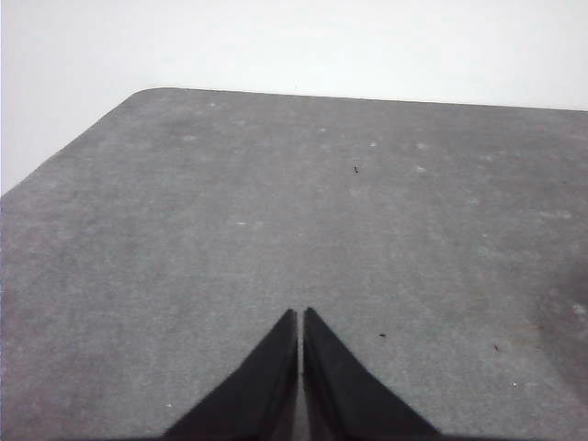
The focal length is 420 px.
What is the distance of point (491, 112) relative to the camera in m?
0.675

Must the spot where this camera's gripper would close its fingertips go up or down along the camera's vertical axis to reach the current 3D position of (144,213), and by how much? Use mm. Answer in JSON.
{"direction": "up", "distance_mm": 36}

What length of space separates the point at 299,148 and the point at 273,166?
65mm

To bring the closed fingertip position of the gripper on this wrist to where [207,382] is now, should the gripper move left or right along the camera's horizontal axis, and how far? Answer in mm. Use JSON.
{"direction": "left", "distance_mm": 54}

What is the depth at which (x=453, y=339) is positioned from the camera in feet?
0.891

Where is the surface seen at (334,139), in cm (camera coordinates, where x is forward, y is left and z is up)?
(55.4, -4.5, 10.9)

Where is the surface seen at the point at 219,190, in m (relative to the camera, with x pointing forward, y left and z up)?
(0.426, 0.084, 0.031)

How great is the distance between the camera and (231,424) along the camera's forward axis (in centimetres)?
7.0

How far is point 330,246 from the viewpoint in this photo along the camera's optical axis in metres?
0.351

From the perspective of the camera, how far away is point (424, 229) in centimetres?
38.1

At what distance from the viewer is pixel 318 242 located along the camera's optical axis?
0.357 metres

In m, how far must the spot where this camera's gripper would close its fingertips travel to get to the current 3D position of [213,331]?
0.162

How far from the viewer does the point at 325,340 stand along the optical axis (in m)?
0.100

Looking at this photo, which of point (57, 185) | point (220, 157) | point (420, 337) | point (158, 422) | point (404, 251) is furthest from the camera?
point (220, 157)

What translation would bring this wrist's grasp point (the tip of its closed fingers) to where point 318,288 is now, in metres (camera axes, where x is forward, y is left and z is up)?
(0.185, -0.012, -0.020)

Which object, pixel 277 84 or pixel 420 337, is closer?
pixel 420 337

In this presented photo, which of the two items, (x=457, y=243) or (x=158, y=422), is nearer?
(x=158, y=422)

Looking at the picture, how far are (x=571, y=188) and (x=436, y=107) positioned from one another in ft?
0.917

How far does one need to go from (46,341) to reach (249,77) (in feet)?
1.788

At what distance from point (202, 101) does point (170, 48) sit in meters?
0.105

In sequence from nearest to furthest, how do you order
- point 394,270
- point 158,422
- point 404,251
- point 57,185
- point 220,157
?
point 158,422 → point 394,270 → point 404,251 → point 57,185 → point 220,157

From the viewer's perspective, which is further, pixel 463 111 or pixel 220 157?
pixel 463 111

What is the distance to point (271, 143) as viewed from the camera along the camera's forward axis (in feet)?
1.751

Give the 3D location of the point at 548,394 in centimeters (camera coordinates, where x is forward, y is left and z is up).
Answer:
(24.0, -14.2, -10.0)

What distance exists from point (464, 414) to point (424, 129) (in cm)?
45.0

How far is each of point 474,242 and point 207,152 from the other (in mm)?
315

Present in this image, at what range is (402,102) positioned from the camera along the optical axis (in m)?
0.702
